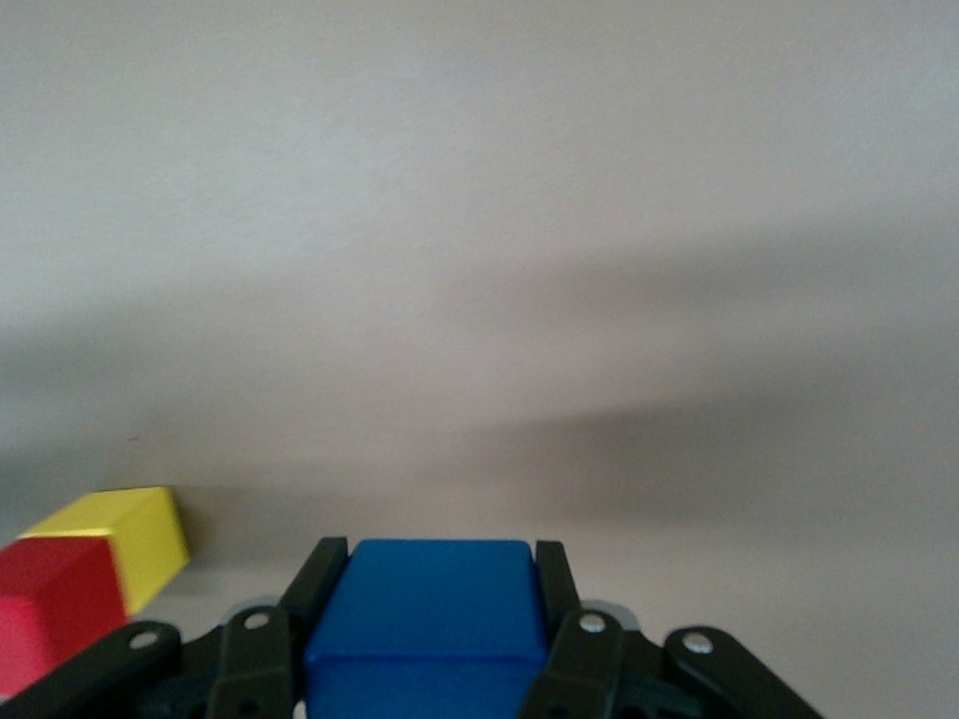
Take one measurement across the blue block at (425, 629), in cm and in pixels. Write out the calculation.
Actual span ≈ 4.9 cm
Endpoints: (313, 629), (546, 629)
Span in pixels = 546 − 313 = 233 px
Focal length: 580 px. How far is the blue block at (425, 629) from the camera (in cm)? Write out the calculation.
Distance from the camera = focal length × actual span / span in pixels = 580 × 4.9 / 233 = 12.2 cm
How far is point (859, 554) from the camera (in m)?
0.304
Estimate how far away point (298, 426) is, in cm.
31.2
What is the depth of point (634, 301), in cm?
28.0
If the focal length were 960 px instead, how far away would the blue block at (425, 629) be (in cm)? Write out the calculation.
Distance from the camera = focal length × actual span / span in pixels = 960 × 4.9 / 233 = 20.2 cm
